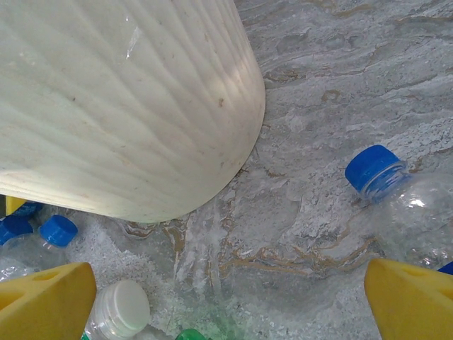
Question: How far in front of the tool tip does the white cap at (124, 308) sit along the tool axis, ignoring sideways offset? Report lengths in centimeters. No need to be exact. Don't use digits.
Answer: six centimetres

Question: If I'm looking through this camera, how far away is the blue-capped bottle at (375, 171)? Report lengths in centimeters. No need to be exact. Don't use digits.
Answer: sixteen centimetres

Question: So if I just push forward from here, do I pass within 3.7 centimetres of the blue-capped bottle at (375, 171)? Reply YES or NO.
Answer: NO

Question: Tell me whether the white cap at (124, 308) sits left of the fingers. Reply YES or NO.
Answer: YES

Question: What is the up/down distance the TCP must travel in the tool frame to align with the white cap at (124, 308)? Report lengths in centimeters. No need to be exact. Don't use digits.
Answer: down: ten centimetres

